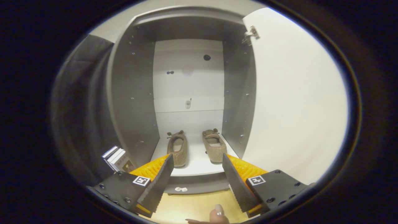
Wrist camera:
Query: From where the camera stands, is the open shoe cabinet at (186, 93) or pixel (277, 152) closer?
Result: That would be pixel (277, 152).
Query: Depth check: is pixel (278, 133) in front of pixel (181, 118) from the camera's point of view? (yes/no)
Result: Yes.
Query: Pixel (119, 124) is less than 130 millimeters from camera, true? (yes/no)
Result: No.
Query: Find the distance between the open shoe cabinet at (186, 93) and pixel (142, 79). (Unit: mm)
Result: Straight line: 222 millimeters.
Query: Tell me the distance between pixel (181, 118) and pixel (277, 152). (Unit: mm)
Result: 437 millimeters or so.
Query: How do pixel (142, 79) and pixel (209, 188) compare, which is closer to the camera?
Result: Pixel (142, 79) is closer.
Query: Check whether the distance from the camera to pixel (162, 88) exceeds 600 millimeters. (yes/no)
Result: No.
